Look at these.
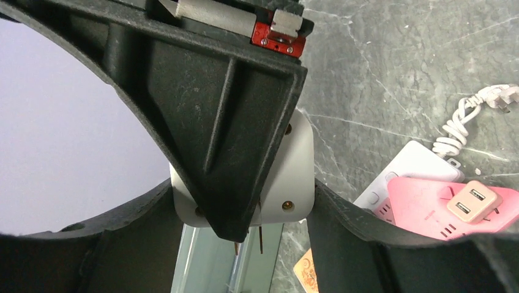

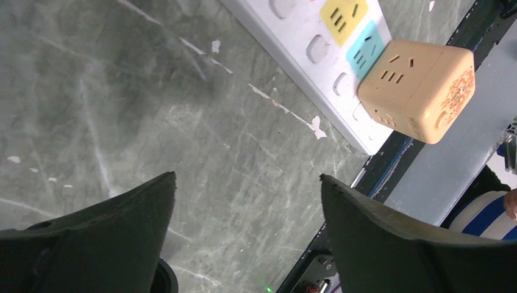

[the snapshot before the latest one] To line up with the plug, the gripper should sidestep right.
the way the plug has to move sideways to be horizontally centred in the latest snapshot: left.
